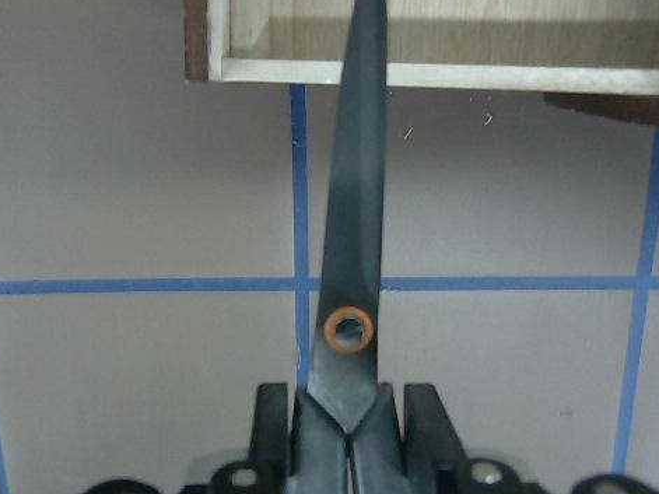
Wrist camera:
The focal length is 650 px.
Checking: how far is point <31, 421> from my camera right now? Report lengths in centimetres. 47.8
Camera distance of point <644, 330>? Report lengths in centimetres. 46.6
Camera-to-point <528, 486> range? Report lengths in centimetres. 12.3
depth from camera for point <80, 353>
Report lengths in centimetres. 46.4
